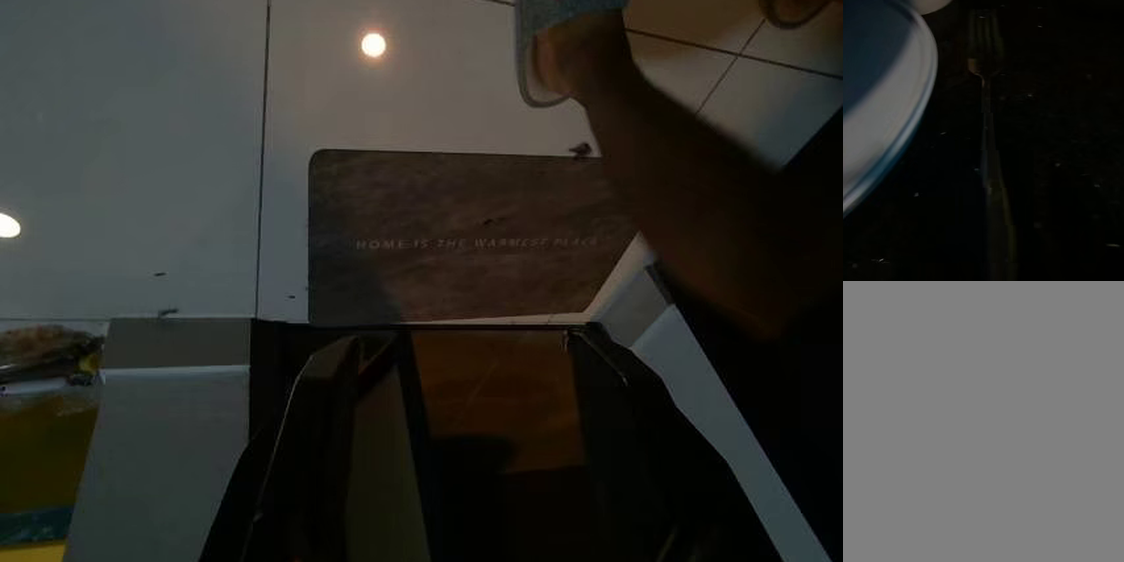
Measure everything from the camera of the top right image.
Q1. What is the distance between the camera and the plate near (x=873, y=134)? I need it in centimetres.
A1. 13.0

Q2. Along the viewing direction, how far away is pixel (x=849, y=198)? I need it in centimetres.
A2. 11.7

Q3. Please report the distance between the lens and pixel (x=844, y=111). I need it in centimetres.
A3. 13.8

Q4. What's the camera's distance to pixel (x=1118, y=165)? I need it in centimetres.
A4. 12.4

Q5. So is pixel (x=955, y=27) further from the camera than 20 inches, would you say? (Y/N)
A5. N

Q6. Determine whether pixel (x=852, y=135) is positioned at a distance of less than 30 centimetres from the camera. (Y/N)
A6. Y

